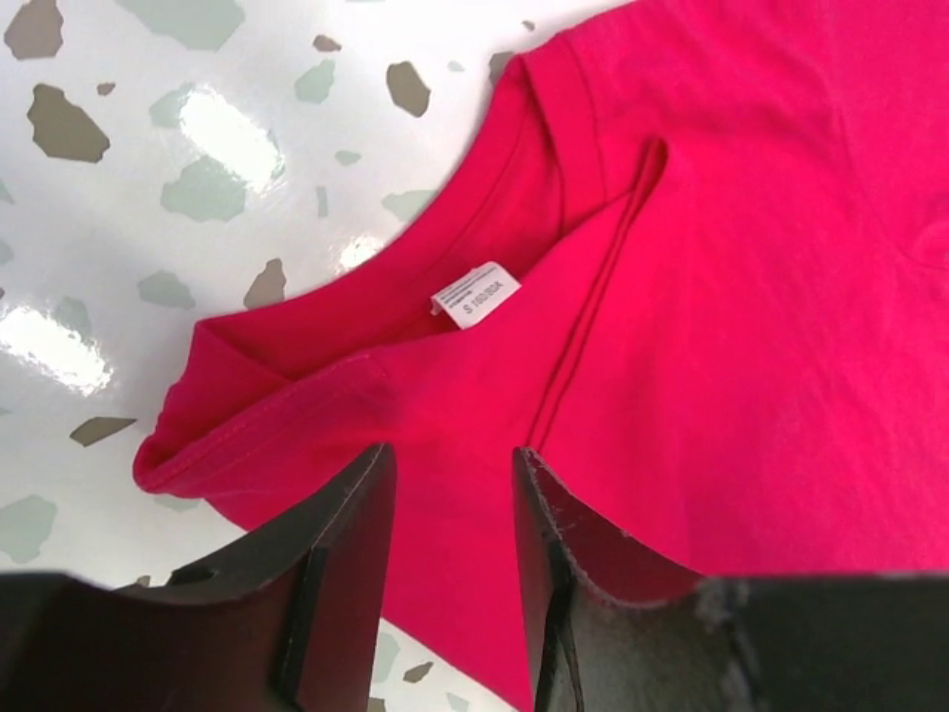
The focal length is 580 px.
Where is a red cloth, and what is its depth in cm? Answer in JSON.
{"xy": [706, 184], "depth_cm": 26.0}
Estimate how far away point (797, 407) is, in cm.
31.3
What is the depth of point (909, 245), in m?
0.326
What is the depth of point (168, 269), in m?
0.184
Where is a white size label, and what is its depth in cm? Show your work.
Location: (482, 289)
Edges: (448, 314), (510, 273)
Span in the image = √((510 − 448)² + (314 − 273)²) = 74 px
Actual span ≈ 2.5 cm
Depth = focal length × actual span / span in the image = 580 × 2.5 / 74 = 19.6 cm
